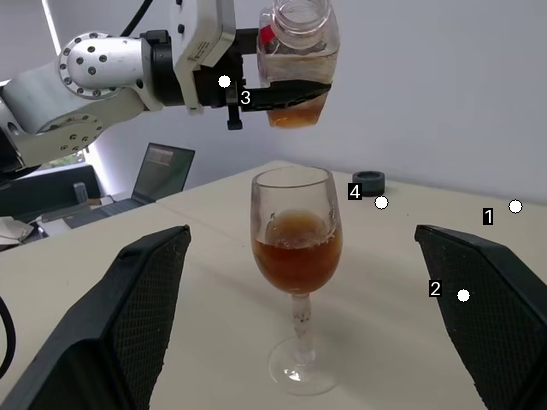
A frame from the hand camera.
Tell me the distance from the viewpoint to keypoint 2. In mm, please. 80 mm
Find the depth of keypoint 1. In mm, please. 533 mm
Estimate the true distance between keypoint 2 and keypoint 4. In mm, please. 555 mm
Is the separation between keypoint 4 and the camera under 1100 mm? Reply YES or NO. YES
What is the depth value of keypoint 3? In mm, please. 256 mm
